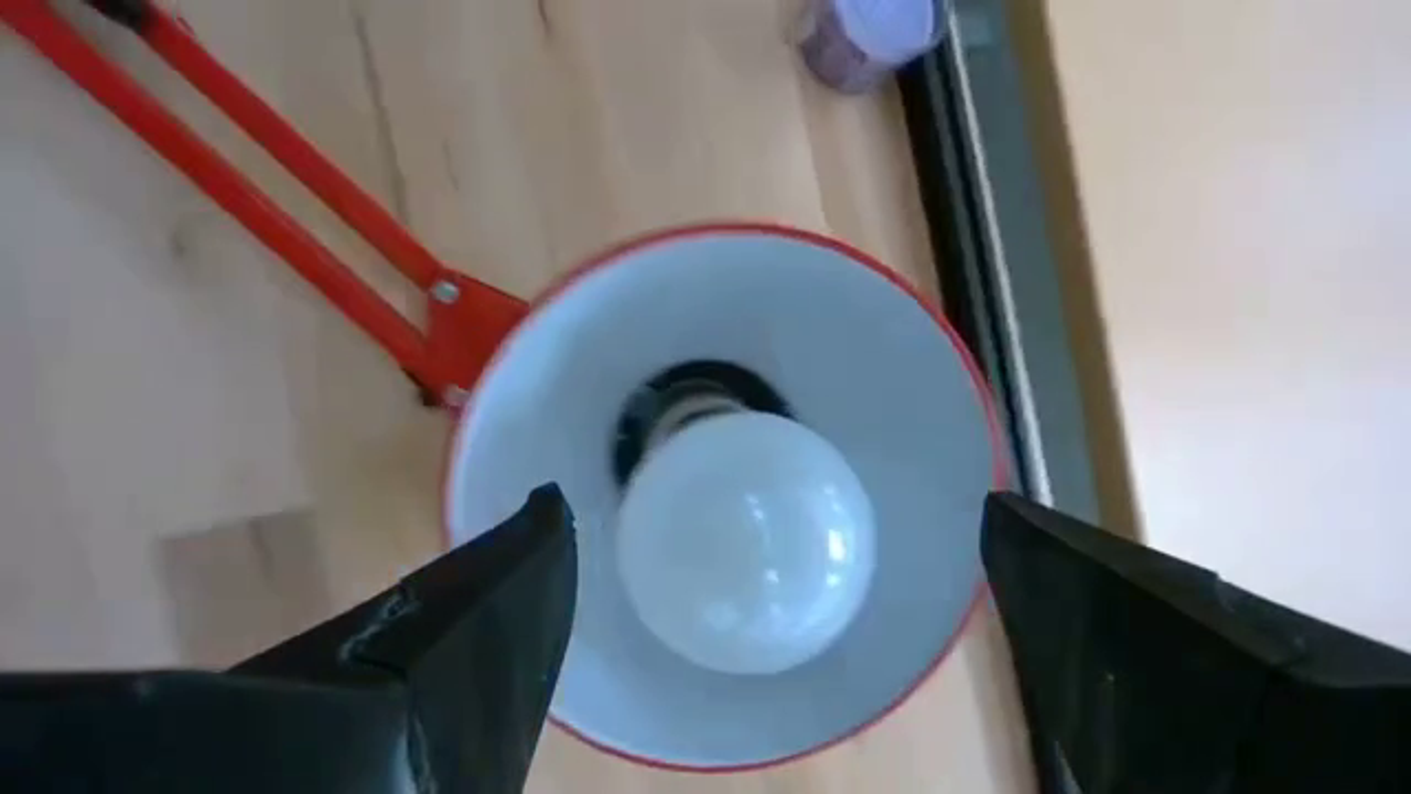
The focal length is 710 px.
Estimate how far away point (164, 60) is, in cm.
22.1
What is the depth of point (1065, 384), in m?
0.40
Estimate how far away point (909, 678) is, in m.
0.17
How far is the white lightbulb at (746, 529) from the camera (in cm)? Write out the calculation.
True size ≈ 5.8 cm
Edges: (746, 411), (746, 673)
Size in the image = 673 - 411 = 262 px
Distance from the camera = focal length × true size / size in the image = 710 × 5.8 / 262 = 15.7 cm
